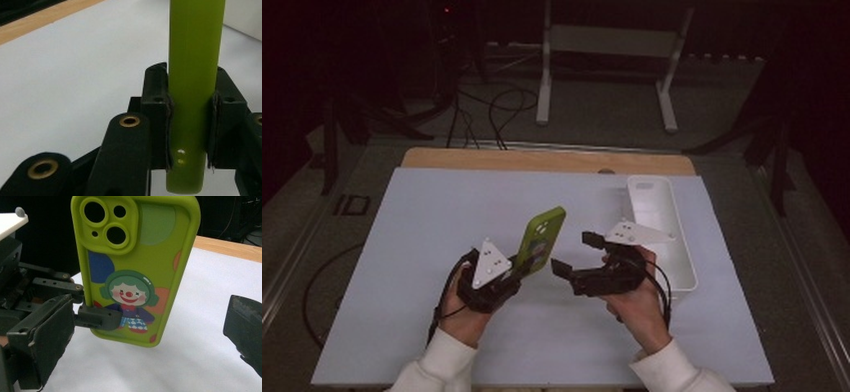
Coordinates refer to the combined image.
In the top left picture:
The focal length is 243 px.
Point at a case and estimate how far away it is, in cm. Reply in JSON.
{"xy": [197, 53], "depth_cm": 7.8}
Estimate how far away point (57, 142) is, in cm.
23.3
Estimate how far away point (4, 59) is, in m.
0.329
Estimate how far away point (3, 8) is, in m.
1.731
